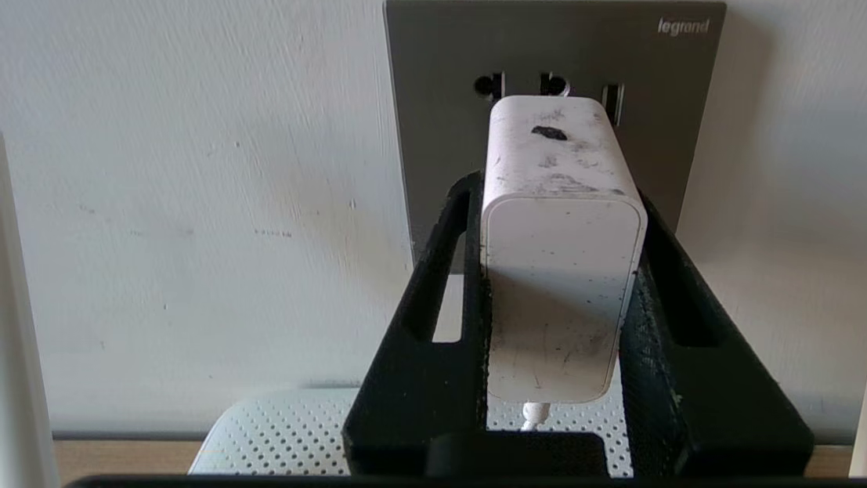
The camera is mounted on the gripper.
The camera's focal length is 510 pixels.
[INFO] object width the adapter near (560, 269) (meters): 0.03
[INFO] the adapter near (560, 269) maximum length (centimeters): 7
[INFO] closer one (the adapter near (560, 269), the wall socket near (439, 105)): adapter
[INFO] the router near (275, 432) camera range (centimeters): 21
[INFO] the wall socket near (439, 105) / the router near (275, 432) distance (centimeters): 15
